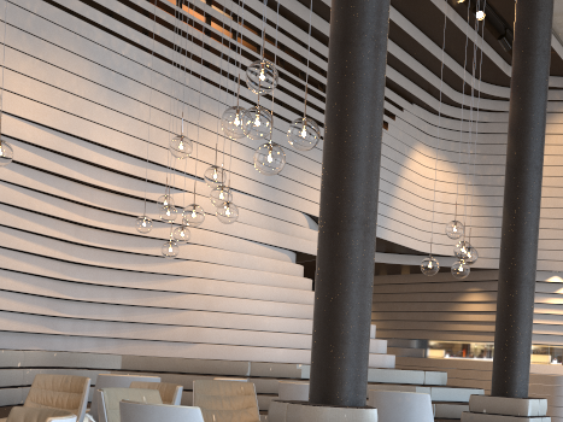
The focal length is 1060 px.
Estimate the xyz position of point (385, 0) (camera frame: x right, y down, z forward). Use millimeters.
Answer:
(656, -1303, 7018)

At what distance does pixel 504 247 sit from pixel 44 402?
506 centimetres

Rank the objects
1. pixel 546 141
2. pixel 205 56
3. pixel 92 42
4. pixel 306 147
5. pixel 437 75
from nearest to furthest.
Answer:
pixel 306 147 → pixel 92 42 → pixel 205 56 → pixel 437 75 → pixel 546 141

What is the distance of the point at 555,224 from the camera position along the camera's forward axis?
1845cm

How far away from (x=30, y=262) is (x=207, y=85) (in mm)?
3193

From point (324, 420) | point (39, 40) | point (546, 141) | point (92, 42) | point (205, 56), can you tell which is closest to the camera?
point (324, 420)

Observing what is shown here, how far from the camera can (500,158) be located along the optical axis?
18.8 metres

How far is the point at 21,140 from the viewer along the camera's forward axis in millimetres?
9362

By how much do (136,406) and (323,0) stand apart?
9719 millimetres

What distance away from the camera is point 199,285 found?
11789 millimetres

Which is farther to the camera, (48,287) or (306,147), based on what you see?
(48,287)

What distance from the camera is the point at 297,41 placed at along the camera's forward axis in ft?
46.9

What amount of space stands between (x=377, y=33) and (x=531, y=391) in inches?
507

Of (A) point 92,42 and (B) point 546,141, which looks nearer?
(A) point 92,42

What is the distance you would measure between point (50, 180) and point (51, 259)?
88cm

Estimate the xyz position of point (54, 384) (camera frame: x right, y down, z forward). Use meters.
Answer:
(-1.73, 1.31, 8.03)

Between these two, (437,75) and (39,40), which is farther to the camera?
(437,75)

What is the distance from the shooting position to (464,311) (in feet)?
65.7

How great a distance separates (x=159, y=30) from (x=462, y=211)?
29.3ft

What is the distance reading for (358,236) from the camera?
6.76m

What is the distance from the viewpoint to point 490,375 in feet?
63.5

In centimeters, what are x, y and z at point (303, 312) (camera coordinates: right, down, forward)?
(26, 121, 1266)

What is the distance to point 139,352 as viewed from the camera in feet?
37.8
